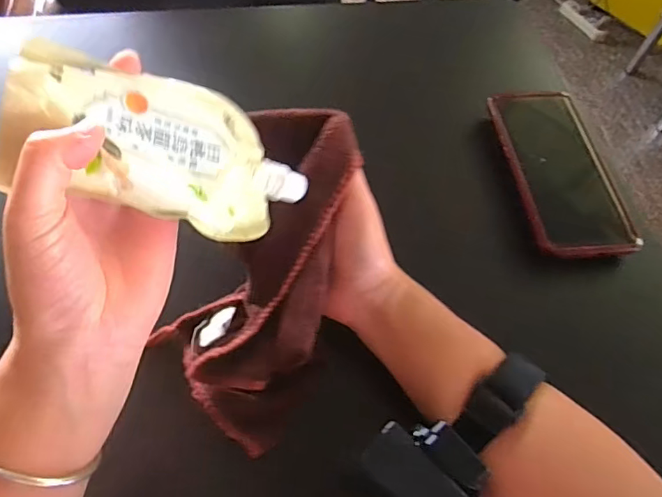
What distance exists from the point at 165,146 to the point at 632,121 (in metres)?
1.95

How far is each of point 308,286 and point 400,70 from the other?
62.3cm

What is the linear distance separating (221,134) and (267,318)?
109 mm

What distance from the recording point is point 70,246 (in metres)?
0.20

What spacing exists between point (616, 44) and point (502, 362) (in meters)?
2.12

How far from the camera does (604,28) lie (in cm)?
197.4

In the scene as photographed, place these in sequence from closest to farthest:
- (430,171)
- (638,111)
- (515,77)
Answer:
1. (515,77)
2. (430,171)
3. (638,111)

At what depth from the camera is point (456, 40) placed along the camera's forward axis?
77.0 cm

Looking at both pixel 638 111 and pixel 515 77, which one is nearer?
pixel 515 77

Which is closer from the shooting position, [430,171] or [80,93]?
[80,93]

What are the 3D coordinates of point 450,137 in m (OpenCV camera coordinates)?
(0.188, -0.174, 0.796)

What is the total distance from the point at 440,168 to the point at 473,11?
233mm

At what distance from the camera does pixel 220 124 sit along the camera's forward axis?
0.27 m

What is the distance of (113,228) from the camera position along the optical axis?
0.778 ft

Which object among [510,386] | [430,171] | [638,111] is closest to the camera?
[510,386]

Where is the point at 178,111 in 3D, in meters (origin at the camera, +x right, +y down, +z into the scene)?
(-0.077, -0.070, 0.257)

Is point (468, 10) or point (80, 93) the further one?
point (468, 10)

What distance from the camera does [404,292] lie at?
308mm

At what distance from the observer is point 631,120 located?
178.8cm

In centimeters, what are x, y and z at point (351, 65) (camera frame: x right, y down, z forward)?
(3.5, -30.9, 85.2)

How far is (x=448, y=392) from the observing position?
0.939ft

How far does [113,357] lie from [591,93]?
6.643ft

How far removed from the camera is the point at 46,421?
206mm
